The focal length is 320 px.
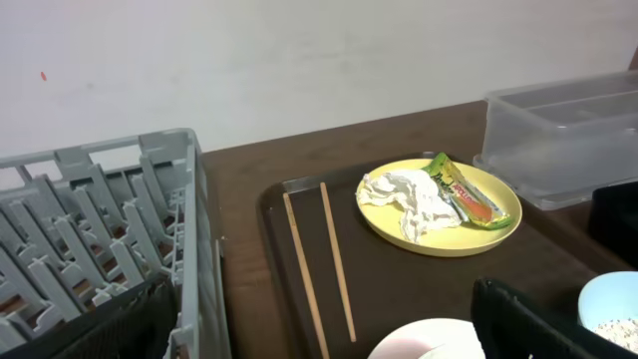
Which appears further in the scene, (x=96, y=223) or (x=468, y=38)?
(x=468, y=38)

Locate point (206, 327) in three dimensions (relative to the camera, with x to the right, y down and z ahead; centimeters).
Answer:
(-7.0, 9.1, 19.8)

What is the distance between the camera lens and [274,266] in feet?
1.09

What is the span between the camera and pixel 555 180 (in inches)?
15.35

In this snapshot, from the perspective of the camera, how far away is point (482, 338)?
8.8cm

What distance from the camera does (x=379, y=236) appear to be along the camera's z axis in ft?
1.18

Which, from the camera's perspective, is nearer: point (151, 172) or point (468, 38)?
point (151, 172)

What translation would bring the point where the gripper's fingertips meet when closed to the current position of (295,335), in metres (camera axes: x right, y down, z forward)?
(-0.020, 0.094, 0.169)

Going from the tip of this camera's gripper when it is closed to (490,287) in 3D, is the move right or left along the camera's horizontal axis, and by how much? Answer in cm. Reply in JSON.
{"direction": "right", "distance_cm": 4.5}

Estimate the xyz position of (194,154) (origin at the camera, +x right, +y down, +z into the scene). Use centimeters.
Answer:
(-14.0, -2.9, 35.9)

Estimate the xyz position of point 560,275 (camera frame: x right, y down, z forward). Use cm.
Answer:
(22.2, 8.9, 29.6)

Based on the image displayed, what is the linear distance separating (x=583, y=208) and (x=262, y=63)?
0.50 meters

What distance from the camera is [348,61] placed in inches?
23.36

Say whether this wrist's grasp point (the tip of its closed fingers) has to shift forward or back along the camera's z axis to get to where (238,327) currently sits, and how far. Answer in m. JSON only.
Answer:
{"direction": "forward", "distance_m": 0.181}

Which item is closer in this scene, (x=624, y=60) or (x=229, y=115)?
(x=229, y=115)

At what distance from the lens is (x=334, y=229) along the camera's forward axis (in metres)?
0.37

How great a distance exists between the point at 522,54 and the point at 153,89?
744mm

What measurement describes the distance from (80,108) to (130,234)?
278mm

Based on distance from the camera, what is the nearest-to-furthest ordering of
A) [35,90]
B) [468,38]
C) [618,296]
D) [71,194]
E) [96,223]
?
[618,296], [96,223], [71,194], [35,90], [468,38]

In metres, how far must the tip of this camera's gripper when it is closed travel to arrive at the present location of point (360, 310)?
0.20

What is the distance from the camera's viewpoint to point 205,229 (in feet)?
0.93

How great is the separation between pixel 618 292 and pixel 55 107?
0.70 m

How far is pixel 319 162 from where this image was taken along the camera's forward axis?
0.53 m

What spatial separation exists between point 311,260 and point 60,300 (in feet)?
0.70

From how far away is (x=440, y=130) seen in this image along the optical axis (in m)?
0.60

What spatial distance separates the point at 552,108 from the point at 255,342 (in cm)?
51.0

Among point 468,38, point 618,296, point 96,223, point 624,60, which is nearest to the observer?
point 618,296
